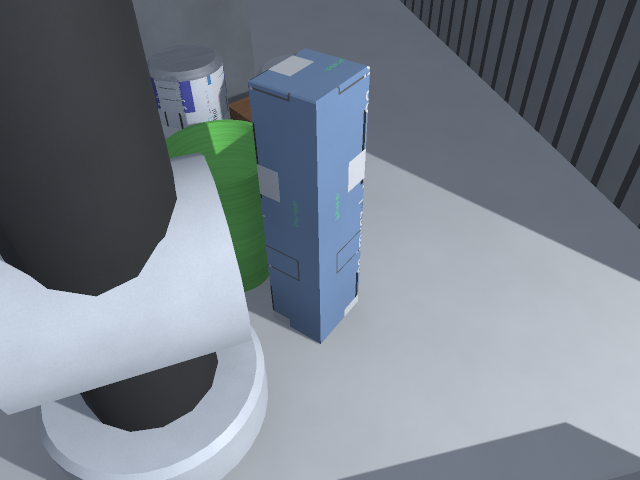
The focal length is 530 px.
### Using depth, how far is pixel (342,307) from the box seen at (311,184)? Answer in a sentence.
That's roughly 5 inches.

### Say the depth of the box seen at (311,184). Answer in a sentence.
The camera is 10 inches from the box seen at (311,184).

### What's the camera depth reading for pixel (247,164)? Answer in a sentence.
Pixel (247,164) sits about 15 inches away.

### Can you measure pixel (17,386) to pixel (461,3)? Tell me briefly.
Best guess: 29 inches.

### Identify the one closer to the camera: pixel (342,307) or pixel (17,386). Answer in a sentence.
The closer one is pixel (17,386).

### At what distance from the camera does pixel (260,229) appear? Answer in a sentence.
It's 14 inches away.

